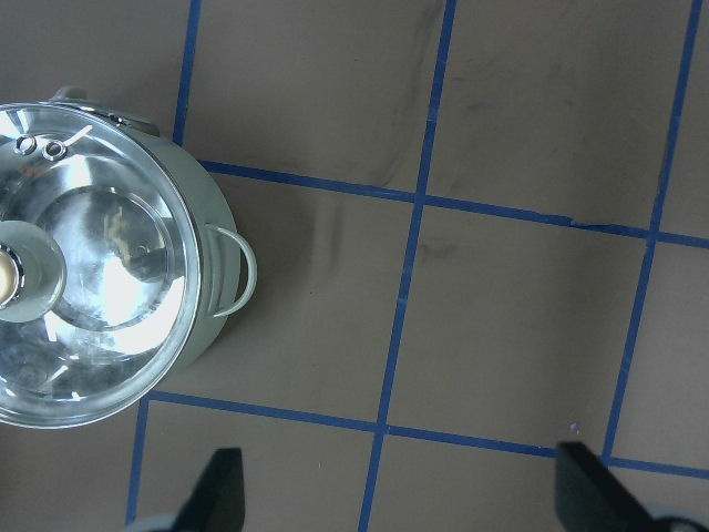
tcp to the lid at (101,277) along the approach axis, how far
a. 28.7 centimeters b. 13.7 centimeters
a
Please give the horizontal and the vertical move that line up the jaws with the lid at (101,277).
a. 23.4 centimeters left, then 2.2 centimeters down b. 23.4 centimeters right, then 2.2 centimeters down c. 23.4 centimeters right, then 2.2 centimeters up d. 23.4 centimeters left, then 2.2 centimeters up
d
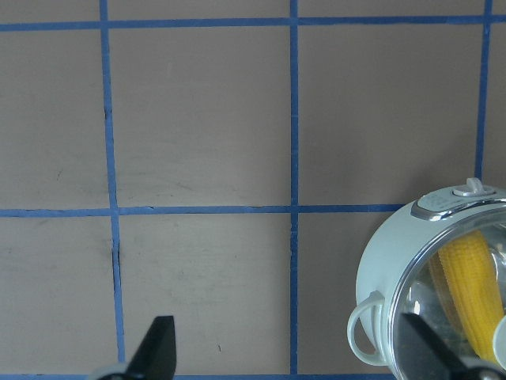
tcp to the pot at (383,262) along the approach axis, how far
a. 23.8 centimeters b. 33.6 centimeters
a
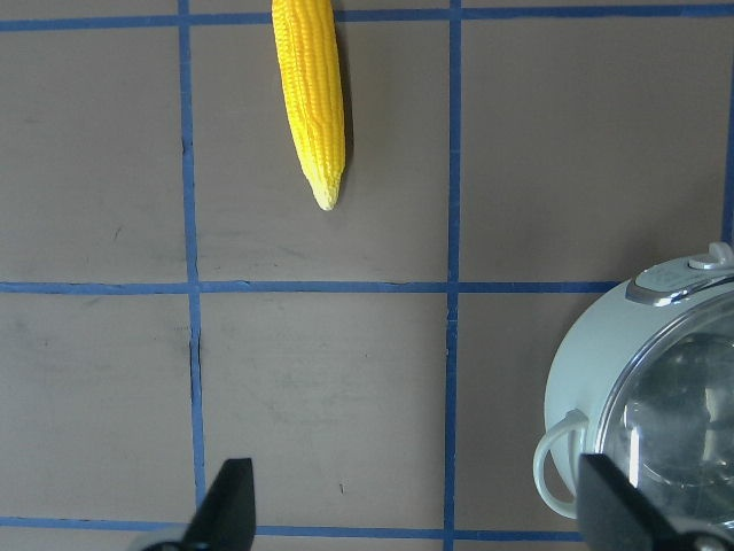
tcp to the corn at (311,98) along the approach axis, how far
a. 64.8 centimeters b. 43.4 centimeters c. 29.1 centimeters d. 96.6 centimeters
c
